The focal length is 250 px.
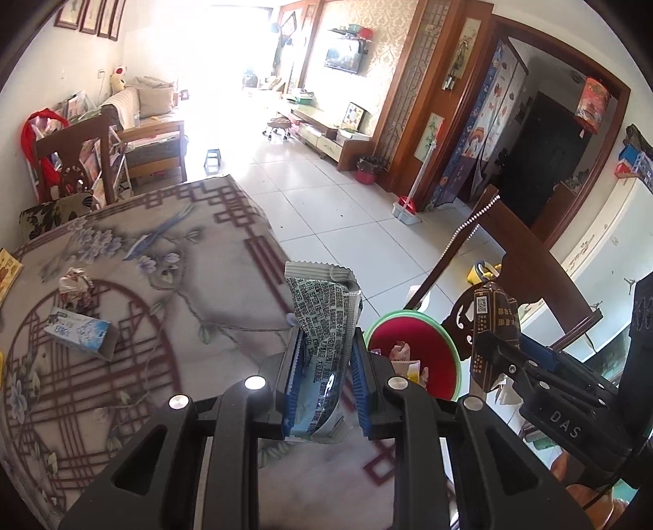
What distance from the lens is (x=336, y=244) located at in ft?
5.501

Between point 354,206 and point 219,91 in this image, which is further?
point 219,91

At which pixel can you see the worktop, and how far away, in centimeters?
(196,285), 36.7 centimeters

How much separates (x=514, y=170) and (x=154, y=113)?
477.4 centimetres

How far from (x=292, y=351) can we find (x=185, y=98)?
559.3 cm

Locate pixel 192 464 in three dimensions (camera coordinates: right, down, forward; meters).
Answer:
(-0.040, 0.056, 0.050)

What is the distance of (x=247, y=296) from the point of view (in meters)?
0.378

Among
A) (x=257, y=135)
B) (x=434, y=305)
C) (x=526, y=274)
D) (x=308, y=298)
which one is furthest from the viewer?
(x=257, y=135)

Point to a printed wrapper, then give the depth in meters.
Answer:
(324, 309), 0.107 meters

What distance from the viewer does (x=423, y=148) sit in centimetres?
196.1

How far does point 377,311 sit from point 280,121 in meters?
2.805

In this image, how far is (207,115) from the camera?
312.1cm

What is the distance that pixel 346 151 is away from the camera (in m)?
2.353

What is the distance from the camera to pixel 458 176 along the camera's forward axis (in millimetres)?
2261

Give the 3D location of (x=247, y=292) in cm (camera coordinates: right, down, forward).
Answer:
(-12.5, 2.7, 38.4)

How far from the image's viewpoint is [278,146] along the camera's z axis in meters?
2.686

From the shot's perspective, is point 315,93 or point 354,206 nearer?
point 354,206

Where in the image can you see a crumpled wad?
(75, 285)

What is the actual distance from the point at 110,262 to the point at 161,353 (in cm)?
23.1

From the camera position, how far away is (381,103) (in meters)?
2.129
